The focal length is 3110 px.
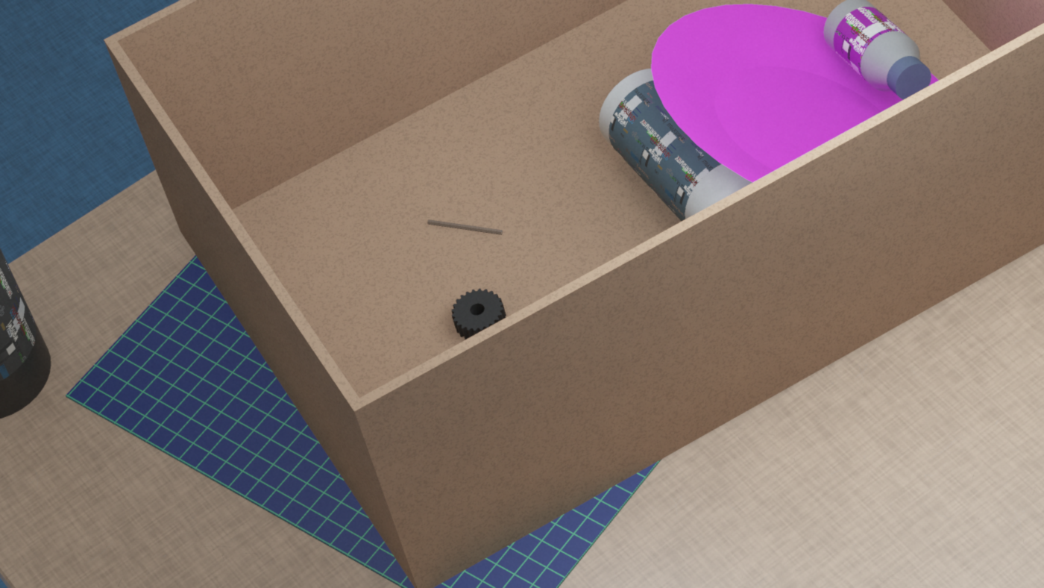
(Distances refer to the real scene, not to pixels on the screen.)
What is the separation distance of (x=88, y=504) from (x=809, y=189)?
1.906 feet

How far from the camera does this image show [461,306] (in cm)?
227.7

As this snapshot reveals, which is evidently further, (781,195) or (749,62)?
(749,62)

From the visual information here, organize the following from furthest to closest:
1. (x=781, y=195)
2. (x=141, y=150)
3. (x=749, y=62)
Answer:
(x=141, y=150), (x=749, y=62), (x=781, y=195)

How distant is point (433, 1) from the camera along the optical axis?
2.35 m

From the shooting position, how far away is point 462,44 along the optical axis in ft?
7.86

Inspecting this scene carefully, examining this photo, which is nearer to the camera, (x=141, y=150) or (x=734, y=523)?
(x=734, y=523)

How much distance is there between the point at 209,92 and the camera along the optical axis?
229.6cm

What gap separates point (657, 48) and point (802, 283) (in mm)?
242

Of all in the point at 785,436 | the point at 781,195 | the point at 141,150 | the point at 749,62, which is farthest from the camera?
the point at 141,150

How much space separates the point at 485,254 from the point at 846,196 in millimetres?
341

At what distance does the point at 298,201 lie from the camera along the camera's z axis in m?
2.38

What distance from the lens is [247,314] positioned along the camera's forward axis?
7.389ft

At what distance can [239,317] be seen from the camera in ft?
7.58

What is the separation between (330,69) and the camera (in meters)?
2.34

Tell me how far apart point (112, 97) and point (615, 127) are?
1.31 meters

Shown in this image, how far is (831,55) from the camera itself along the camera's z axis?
2.35 m

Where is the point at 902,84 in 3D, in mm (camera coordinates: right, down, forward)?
(278, -153, 2272)

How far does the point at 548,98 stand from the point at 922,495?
47.1cm

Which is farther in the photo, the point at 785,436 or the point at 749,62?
the point at 749,62

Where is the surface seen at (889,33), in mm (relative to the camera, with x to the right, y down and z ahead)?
(270, -192, 2290)

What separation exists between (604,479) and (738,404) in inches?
4.33

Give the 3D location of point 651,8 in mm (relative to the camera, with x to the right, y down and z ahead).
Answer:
(102, -224, 2447)
